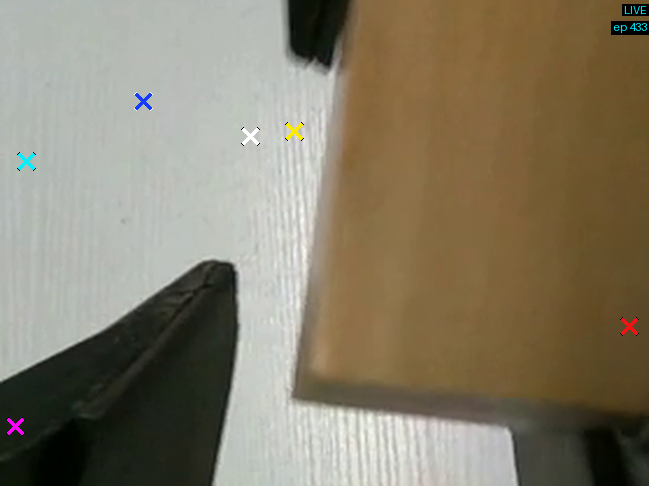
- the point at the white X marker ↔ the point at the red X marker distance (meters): 0.37
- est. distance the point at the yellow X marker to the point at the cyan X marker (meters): 0.14
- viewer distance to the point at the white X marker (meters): 0.43
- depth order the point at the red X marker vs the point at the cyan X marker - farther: point at the cyan X marker
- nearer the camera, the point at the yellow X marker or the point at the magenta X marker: point at the magenta X marker
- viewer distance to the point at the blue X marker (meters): 0.44
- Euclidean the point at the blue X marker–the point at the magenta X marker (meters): 0.37
